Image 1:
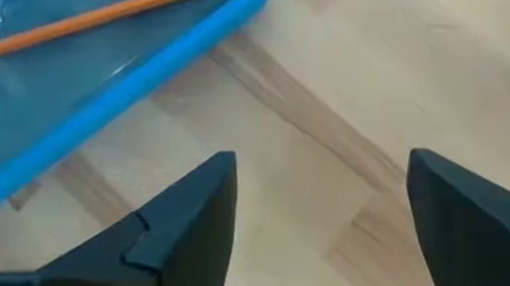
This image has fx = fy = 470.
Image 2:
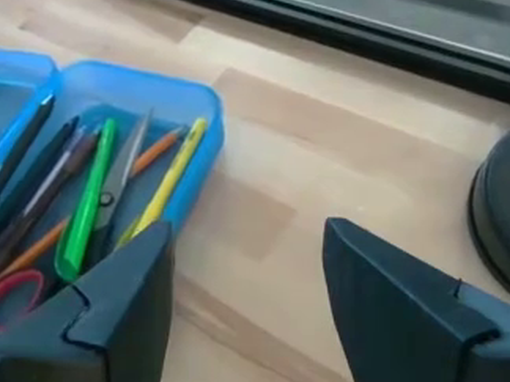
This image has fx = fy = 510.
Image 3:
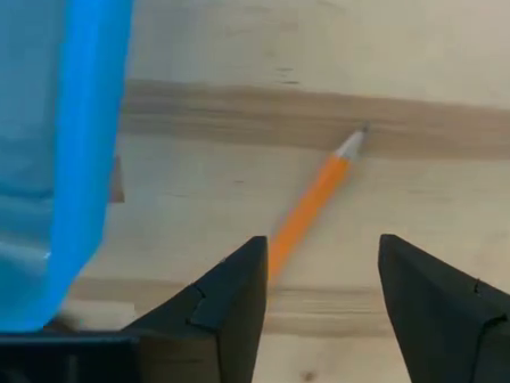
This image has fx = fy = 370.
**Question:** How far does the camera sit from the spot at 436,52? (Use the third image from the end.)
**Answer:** Depth: 223 mm.

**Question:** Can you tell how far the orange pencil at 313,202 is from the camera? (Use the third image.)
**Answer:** 132 mm, roughly.

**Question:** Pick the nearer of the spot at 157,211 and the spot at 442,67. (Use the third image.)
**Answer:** the spot at 442,67

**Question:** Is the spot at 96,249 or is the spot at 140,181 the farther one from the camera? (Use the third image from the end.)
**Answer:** The spot at 140,181 is further away.

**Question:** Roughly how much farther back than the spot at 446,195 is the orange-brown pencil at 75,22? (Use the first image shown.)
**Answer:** Roughly 163 mm.

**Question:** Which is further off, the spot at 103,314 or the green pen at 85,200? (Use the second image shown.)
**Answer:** The farther one is the green pen at 85,200.

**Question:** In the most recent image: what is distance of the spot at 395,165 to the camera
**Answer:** 125 mm, roughly.

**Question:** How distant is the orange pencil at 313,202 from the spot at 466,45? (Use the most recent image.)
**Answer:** roughly 71 mm

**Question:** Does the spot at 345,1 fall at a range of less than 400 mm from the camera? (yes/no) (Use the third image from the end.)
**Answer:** yes

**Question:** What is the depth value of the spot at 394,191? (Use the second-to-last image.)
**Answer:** Its depth is about 331 mm.

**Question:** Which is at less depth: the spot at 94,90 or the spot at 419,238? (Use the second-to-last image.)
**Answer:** The spot at 419,238.

